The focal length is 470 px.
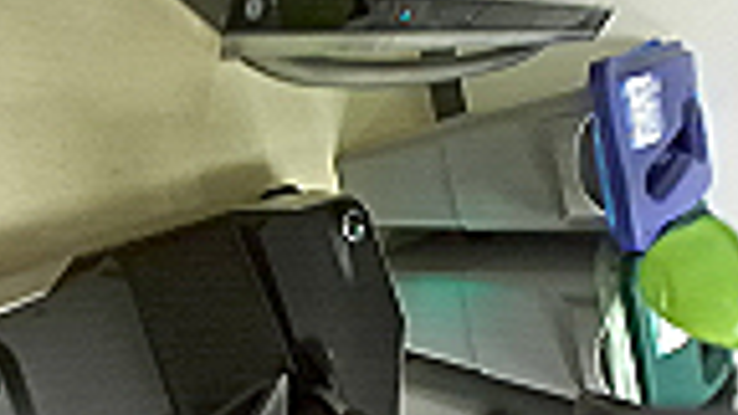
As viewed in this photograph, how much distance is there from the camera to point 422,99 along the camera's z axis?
143.9cm

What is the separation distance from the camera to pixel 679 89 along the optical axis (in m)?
0.793

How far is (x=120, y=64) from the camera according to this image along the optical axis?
81.9 cm

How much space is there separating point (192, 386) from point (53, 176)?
1.383 feet

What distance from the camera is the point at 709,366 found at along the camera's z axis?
831 millimetres

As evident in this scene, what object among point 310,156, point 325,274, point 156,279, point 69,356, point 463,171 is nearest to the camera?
point 69,356

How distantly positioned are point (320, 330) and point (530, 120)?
0.491m

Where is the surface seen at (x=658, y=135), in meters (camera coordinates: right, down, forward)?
(0.445, -0.111, 0.734)

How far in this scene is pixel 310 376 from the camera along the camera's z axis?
694 millimetres

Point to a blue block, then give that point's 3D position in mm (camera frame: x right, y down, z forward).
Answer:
(653, 140), at (430, -101, 723)

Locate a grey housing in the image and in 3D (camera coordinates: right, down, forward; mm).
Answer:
(484, 192), at (216, -29, 885)

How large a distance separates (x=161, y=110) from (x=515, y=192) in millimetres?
672

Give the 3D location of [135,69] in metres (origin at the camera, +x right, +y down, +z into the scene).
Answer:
(-0.430, -0.256, 0.836)

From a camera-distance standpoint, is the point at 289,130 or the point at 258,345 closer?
the point at 258,345

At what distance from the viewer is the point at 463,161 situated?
2.935 ft

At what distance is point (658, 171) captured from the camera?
74.8cm

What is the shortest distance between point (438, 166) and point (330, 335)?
0.404 metres

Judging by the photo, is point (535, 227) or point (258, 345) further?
point (535, 227)

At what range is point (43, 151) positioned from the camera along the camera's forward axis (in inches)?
28.63
